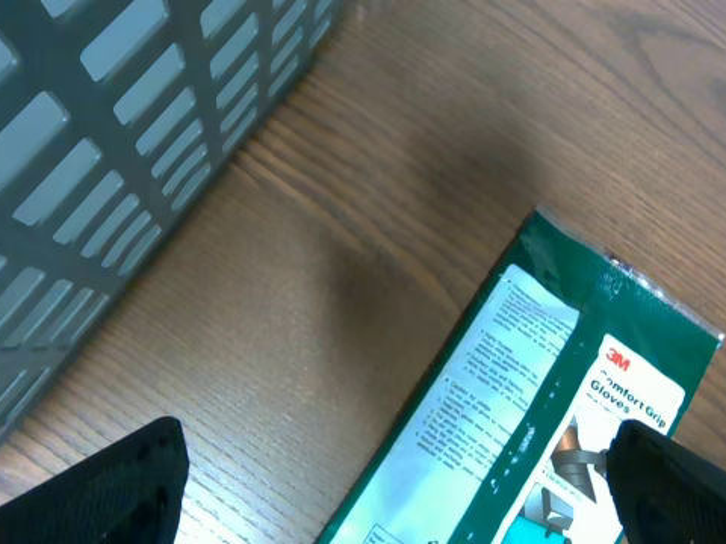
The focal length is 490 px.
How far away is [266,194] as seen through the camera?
11.27 inches

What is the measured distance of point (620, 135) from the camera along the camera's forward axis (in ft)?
1.056

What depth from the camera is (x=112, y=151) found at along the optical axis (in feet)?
0.475

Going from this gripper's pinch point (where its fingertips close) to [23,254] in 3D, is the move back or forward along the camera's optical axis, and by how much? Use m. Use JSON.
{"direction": "forward", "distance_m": 0.042}

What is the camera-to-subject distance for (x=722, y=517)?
0.198ft

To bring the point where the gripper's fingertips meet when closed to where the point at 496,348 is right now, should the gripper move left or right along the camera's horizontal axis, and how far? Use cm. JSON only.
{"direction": "right", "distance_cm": 6.9}

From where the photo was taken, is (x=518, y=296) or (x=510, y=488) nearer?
(x=510, y=488)

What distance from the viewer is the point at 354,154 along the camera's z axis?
0.298 metres

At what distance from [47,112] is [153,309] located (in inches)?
6.63

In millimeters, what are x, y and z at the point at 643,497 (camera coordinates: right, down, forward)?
(48, 38, 80)

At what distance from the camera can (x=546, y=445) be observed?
25.7 centimetres

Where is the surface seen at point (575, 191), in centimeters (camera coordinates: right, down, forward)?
(13.7, -5.2, 30.8)

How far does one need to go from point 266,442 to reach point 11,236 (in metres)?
0.166

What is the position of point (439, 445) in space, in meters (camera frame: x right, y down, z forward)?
(0.040, 0.089, 0.251)

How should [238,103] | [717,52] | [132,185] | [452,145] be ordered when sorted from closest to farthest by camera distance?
1. [132,185]
2. [238,103]
3. [452,145]
4. [717,52]

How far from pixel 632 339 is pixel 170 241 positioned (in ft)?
0.889

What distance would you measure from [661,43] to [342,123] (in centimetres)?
24.8

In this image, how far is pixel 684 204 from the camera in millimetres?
316

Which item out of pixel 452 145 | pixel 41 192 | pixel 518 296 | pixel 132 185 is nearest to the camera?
pixel 41 192

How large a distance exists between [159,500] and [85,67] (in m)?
0.094

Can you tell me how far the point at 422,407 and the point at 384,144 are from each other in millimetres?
157

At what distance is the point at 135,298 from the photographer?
0.266m

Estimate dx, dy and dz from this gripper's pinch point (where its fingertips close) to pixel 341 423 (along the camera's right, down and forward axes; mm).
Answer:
(-17, 47, 167)

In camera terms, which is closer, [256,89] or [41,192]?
[41,192]

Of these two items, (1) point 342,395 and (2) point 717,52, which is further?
(2) point 717,52

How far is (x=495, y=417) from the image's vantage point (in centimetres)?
25.7

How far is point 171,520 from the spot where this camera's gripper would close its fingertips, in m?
0.043
